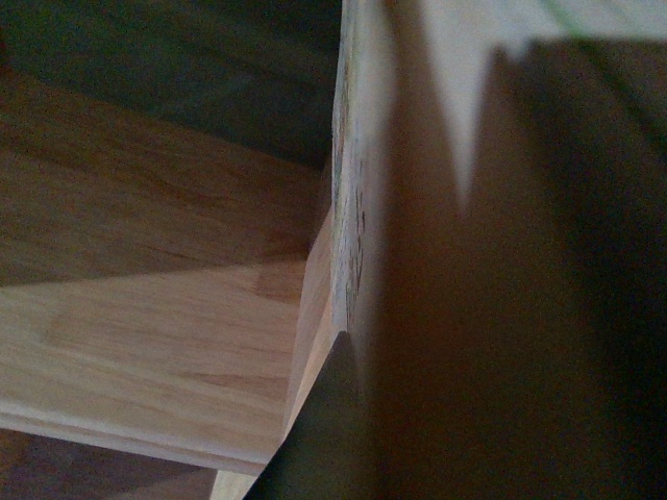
- Estimate the distance between the camera and point column 106, row 238.
A) 30.5 cm
B) 102.0 cm
C) 55.8 cm
D) 16.7 cm
- A
- What's the distance to point column 188, row 289 from the camera position?
A) 29.8 cm
B) 13.6 cm
- A
- At what distance from the camera does point column 29, row 285 appear?
A) 77.1 cm
B) 25.9 cm
C) 44.7 cm
D) 132.9 cm
- B
- Can you tell me whether point column 218, row 80 or point column 351, row 427 is closer to the camera?
A) point column 218, row 80
B) point column 351, row 427
- B
- Judging from the image, how far is point column 188, row 289 from point column 351, row 427?
A) 116.1 cm
B) 249.9 cm
C) 53.9 cm
D) 25.1 cm
- D
- I'd like the distance from the camera to point column 34, row 247.
A) 16.2 cm
B) 27.9 cm
C) 9.4 cm
- B
- In this picture, how far from the camera is point column 15, row 266?
A) 26.5 cm
B) 46.3 cm
- A
